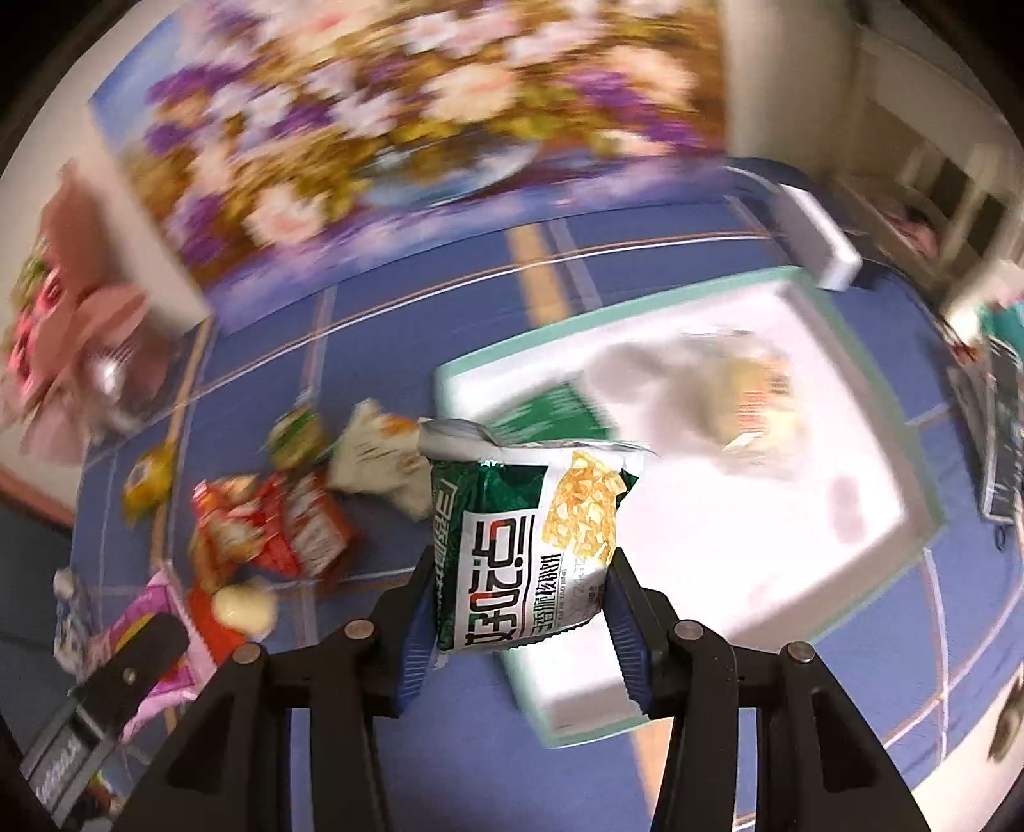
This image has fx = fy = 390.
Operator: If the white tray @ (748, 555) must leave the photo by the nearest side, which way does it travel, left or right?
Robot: Right
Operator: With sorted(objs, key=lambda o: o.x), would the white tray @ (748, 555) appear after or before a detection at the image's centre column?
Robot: After
